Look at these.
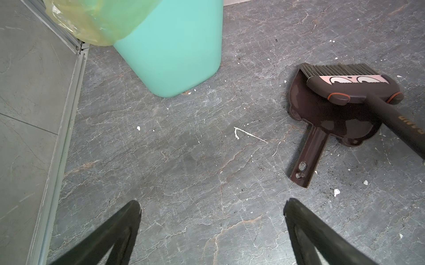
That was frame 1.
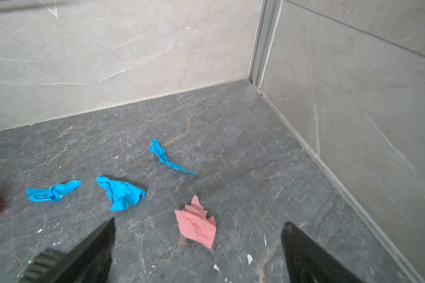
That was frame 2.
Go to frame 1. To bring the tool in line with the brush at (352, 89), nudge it right.
